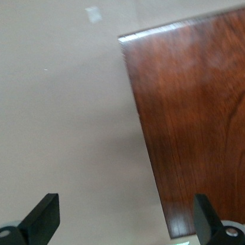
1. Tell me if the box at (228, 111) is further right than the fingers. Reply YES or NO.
YES
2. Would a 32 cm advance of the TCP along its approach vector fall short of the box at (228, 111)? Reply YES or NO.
NO
